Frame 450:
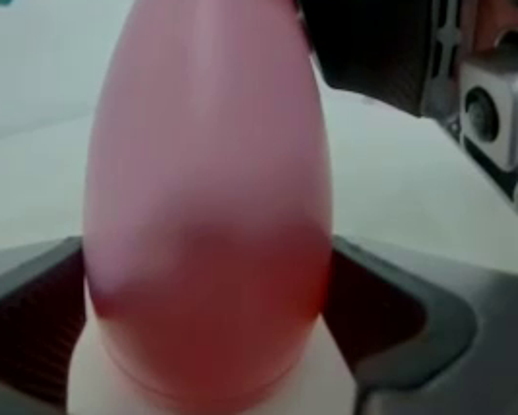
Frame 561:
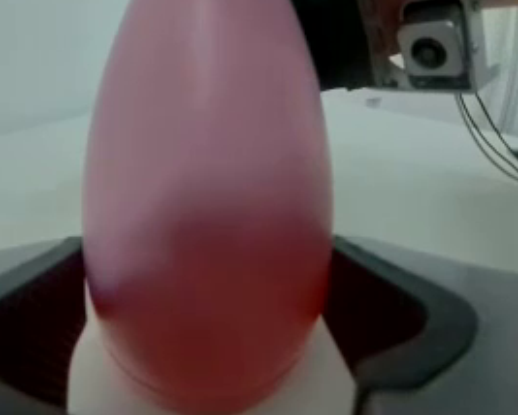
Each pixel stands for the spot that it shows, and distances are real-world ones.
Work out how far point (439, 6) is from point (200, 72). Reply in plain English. It's about 12.5 cm.
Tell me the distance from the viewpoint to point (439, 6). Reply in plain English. It's about 10.7 cm away.
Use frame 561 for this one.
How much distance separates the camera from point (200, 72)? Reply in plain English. Roughly 6.1 cm from the viewpoint.
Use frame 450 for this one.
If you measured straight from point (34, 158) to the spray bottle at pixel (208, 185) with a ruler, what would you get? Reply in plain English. Estimated: 26.5 cm.
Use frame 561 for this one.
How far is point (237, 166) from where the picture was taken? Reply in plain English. Its depth is about 6.9 cm.
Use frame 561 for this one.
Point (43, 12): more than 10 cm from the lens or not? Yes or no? yes
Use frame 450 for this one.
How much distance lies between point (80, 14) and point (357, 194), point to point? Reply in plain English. Around 37.5 cm.
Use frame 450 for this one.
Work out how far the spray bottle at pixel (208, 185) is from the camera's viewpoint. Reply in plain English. It's roughly 7.3 cm from the lens.
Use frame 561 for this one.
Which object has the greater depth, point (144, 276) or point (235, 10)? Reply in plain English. Point (144, 276).
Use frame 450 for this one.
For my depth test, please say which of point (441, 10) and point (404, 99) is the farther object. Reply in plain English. That's point (404, 99).
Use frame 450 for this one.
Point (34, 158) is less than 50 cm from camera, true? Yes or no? yes
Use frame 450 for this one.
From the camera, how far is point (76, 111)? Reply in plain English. Around 32.7 cm.
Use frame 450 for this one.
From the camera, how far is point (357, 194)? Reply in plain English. Looks like 26.5 cm.
